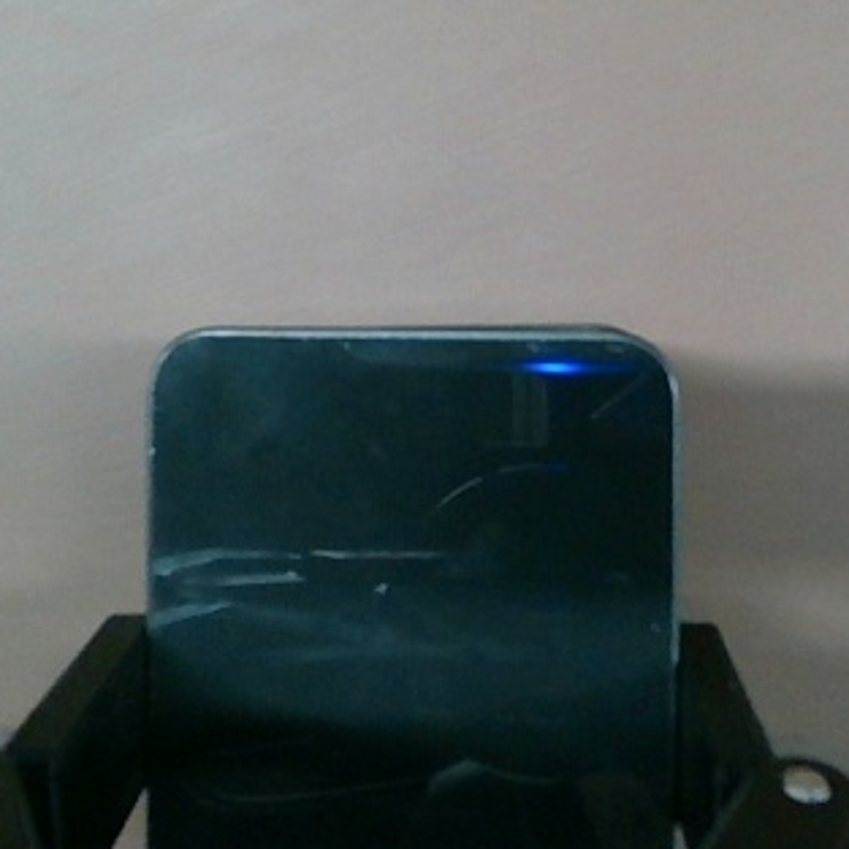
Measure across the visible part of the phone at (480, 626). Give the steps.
True span ≈ 7.2 cm
Edge pixels: (150, 626), (674, 626)
Span in the image = 674 − 150 = 524 px
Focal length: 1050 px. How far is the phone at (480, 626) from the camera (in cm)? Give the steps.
Distance from the camera = focal length × true span ÷ span in the image = 1050 × 7.2 ÷ 524 = 14.4 cm
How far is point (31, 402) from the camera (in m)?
0.181
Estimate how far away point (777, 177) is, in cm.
17.8
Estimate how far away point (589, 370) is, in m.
0.146
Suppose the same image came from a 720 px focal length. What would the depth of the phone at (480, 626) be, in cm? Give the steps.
Distance from the camera = focal length × true span ÷ span in the image = 720 × 7.2 ÷ 524 = 9.9 cm
